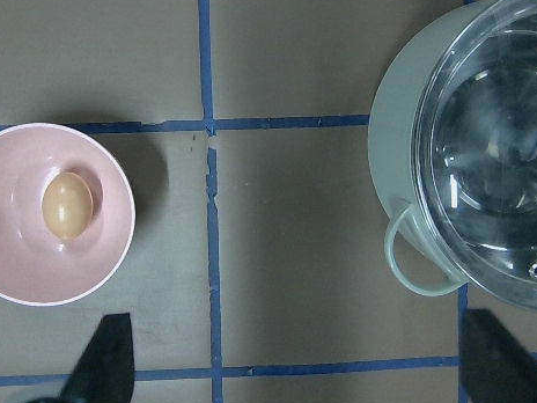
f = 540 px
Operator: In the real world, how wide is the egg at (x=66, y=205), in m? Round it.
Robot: About 0.05 m.
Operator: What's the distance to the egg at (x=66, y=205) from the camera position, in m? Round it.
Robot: About 0.46 m.
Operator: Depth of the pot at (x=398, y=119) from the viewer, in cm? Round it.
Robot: About 41 cm.
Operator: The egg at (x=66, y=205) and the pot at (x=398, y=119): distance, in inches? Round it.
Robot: About 11 in.
